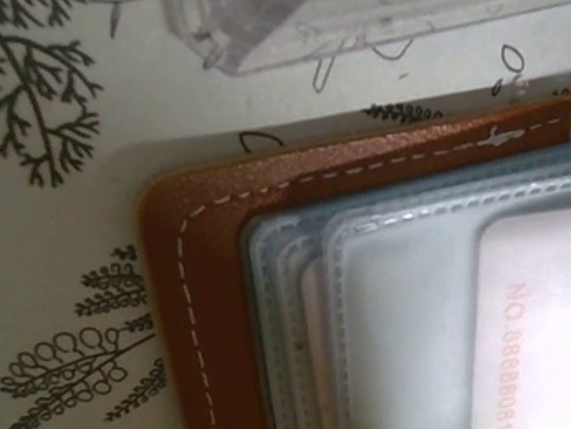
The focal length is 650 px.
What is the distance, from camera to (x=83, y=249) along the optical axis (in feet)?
0.233

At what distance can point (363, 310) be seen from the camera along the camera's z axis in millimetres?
76

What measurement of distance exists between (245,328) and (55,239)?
2.3cm

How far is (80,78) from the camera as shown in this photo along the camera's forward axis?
6.5 centimetres

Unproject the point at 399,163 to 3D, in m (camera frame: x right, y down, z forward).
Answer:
(0.014, -0.006, 0.077)

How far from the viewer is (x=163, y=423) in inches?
3.22

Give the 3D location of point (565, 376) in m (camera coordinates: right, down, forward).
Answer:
(0.040, 0.023, 0.086)

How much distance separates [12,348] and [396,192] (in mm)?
46

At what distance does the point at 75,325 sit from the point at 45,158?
0.019 metres

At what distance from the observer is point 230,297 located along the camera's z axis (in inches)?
2.94

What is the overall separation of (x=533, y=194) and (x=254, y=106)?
0.035 m

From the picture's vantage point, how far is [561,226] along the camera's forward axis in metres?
0.079

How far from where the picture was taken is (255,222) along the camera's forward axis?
72 mm

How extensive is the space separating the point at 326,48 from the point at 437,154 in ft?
0.060

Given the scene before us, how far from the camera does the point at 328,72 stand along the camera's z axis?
7.4 cm

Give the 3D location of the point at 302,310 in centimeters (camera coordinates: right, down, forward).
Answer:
(0.2, 1.1, 7.6)

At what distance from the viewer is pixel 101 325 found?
7.5 cm
